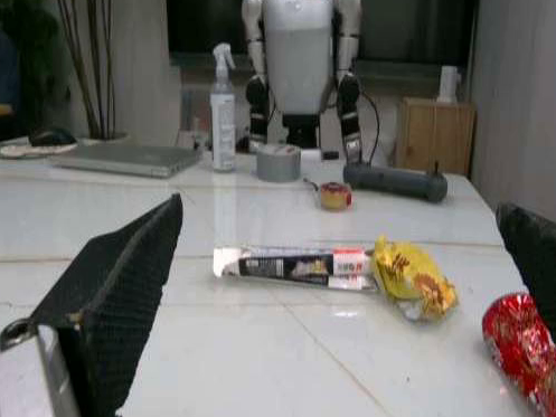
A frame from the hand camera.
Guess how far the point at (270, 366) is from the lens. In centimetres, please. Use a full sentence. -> Measured from the camera, the point at (270, 366) is 34.1 cm away.
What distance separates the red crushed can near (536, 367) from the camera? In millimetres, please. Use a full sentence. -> Along the camera's viewing axis, the red crushed can near (536, 367) is 294 mm out.
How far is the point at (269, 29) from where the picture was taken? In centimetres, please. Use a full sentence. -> In camera coordinates, the point at (269, 29) has a depth of 103.8 cm.
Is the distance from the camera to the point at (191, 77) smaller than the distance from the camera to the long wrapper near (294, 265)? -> no
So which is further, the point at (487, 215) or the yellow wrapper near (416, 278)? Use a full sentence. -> From the camera's viewpoint, the farther of the point at (487, 215) and the yellow wrapper near (416, 278) is the point at (487, 215).
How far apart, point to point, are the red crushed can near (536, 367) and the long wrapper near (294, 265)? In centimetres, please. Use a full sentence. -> The segment joining the red crushed can near (536, 367) and the long wrapper near (294, 265) has a length of 25.3 cm.
